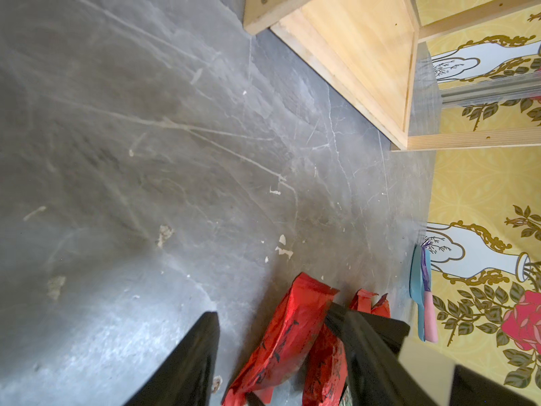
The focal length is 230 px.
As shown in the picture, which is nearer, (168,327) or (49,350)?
(49,350)

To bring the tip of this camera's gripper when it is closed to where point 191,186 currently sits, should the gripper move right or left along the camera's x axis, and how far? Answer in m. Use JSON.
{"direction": "left", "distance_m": 0.047}

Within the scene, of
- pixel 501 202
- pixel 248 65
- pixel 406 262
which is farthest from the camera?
pixel 501 202

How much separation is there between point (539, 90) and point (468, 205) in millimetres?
307

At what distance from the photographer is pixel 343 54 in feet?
0.630

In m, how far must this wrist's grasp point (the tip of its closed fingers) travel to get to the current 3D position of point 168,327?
0.070

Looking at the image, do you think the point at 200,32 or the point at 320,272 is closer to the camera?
the point at 200,32

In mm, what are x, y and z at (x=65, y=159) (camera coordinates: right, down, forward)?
(-81, -16, 92)

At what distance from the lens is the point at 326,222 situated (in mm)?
237

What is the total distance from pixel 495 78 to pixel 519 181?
264mm

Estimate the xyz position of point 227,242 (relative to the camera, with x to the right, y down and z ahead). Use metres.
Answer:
(-0.028, 0.024, 0.151)

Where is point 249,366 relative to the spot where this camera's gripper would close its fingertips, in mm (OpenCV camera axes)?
(-18, 59, 65)

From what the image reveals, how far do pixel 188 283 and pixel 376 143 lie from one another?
29.4 cm

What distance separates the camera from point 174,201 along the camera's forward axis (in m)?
0.124

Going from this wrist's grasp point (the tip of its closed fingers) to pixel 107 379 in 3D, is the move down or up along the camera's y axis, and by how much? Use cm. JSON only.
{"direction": "down", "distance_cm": 3.0}

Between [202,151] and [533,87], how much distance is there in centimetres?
85.5

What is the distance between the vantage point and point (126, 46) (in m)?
0.102

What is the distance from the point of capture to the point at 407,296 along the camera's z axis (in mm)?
523

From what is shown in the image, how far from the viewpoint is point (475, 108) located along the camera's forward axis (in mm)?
637

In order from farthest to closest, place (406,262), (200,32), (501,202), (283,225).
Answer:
(501,202), (406,262), (283,225), (200,32)

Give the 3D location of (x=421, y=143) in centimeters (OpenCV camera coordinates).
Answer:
(22.4, -8.2, 32.7)

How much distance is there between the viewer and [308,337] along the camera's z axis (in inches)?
7.34

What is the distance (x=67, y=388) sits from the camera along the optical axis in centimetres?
10.1

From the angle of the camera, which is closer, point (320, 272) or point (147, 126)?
point (147, 126)

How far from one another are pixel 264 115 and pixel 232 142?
35mm

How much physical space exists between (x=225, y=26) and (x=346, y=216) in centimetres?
21.1

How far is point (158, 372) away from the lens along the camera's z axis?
6.8cm
